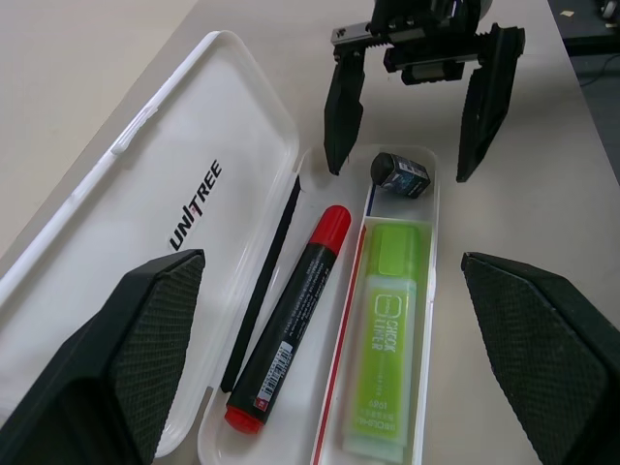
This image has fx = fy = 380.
Which object has the greater depth, the spot at pixel (113, 92) or the green highlighter at (383, 335)? -> the spot at pixel (113, 92)
Need to know if the thin black strip at (262, 292) is further from the camera than the spot at pixel (502, 382). Yes or no? -> yes
Does the camera see the spot at pixel (328, 399) at a greater distance than the spot at pixel (289, 135)? Yes or no? -> no
How far does the spot at pixel (138, 446) lie from the point of view of this shot? -> 0.064 m
Which is farther from the spot the photo was taken from, the spot at pixel (323, 268) or the spot at pixel (604, 330)? -> the spot at pixel (323, 268)
What is the distance between the thin black strip at (262, 292) and the green highlighter at (383, 335), measured point to point? -> 0.083 m
